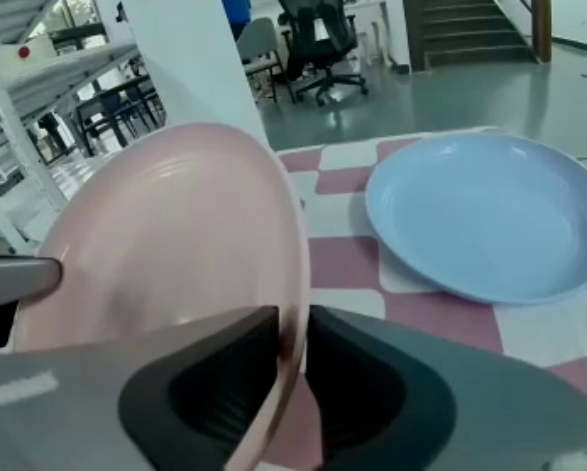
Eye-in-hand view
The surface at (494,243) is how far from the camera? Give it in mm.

It's 204 millimetres away.

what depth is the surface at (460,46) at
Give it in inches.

It's roughly 72.0 inches from the lens.

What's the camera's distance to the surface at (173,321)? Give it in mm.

The surface at (173,321) sits about 154 millimetres away.

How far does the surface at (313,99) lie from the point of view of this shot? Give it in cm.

Around 203.7 centimetres.

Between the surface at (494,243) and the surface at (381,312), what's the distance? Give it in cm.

12.6 centimetres

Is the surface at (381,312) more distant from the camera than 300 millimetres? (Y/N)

N

